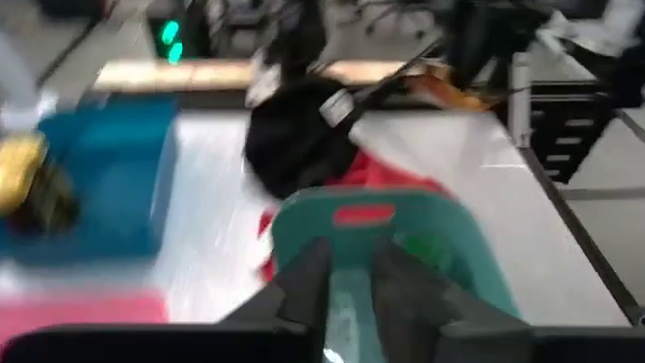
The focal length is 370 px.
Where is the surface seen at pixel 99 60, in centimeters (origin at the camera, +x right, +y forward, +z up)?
(-158.8, 257.1, 86.3)

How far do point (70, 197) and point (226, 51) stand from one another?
2190 millimetres

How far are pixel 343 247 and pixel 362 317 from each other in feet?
0.25

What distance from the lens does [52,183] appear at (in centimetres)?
42.0

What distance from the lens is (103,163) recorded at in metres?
0.55

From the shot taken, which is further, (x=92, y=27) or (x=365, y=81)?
(x=92, y=27)

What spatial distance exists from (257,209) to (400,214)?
20.8cm

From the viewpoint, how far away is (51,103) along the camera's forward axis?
7.084ft

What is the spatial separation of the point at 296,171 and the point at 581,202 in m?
1.73

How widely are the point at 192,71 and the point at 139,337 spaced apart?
788mm

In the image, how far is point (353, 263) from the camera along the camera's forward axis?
1.367ft

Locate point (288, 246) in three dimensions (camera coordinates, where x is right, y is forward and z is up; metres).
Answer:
(-0.034, 0.357, -0.064)

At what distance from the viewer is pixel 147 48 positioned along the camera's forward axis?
2688 mm

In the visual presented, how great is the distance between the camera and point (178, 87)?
0.70 metres

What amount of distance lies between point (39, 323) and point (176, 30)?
206.1 centimetres

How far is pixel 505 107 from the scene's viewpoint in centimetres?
65.2

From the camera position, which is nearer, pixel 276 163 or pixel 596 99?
pixel 276 163

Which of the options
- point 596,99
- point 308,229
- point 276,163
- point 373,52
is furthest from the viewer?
point 373,52

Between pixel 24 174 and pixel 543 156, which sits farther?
pixel 543 156

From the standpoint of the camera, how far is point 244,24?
2.44m

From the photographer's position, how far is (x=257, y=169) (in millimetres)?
523

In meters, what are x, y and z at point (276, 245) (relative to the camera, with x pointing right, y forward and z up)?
(-0.042, 0.333, -0.059)

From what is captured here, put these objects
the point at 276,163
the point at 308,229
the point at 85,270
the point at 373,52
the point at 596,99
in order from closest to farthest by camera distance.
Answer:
the point at 308,229, the point at 85,270, the point at 276,163, the point at 596,99, the point at 373,52
